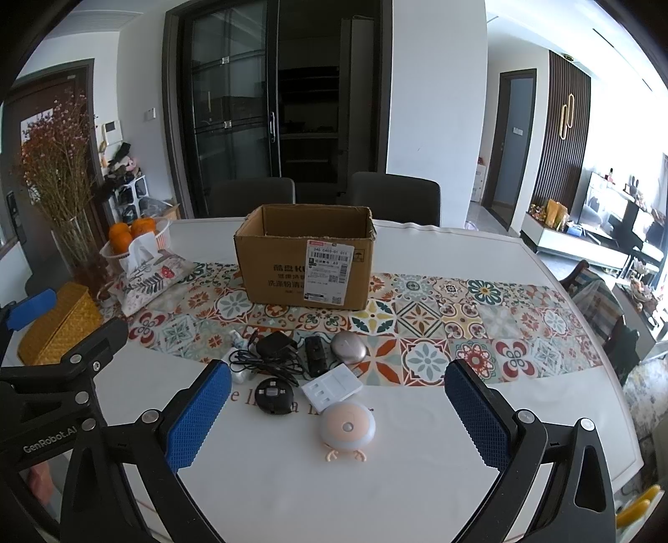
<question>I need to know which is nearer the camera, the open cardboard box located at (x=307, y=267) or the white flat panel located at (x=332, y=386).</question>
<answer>The white flat panel.</answer>
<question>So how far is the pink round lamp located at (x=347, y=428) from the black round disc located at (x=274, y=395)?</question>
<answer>10.9 centimeters.</answer>
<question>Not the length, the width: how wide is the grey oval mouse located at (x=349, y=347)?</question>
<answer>5.9 centimeters.</answer>
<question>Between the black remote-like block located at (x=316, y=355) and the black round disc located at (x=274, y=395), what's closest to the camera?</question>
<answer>The black round disc.</answer>
